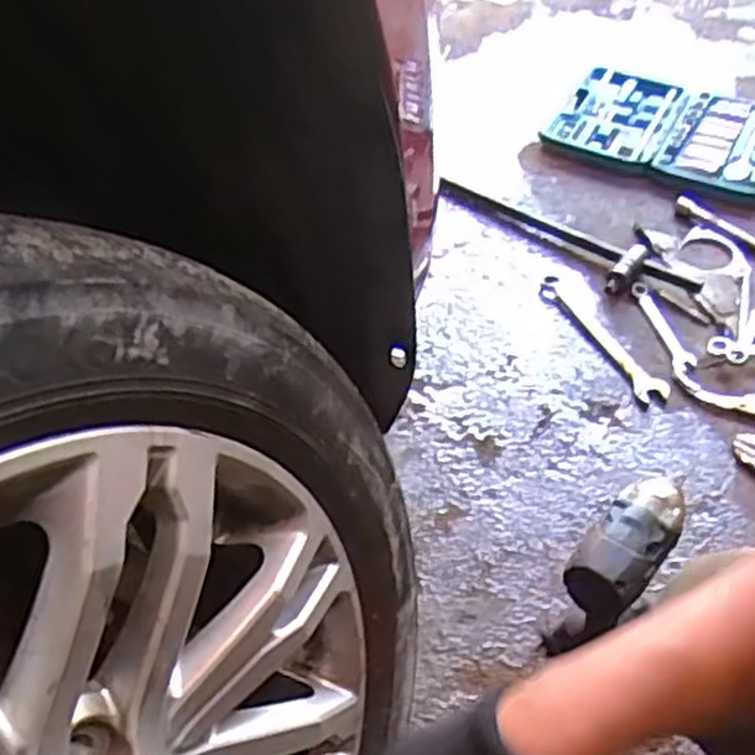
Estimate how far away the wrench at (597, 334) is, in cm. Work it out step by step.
Opposite edges: (540, 282), (665, 404)
True span across the line of sight ~ 23.8 cm
Span in pixels = sqrt((665 - 540)**2 + (404 - 282)**2) = 175 px
Focal length ~ 830 px
Depth = focal length * true span / span in pixels = 830 * 23.8 / 175 = 112.9 cm
